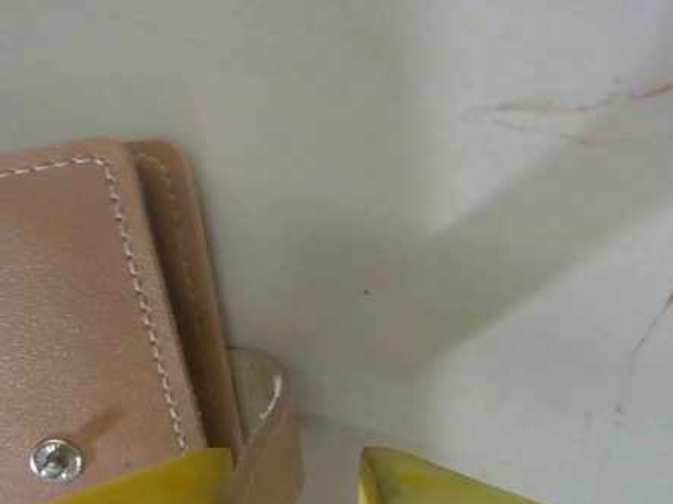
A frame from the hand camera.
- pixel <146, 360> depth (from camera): 0.092 meters
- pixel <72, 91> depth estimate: 0.095 meters
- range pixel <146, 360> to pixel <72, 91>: 0.046 meters
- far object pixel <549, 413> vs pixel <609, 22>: pixel <549, 413>
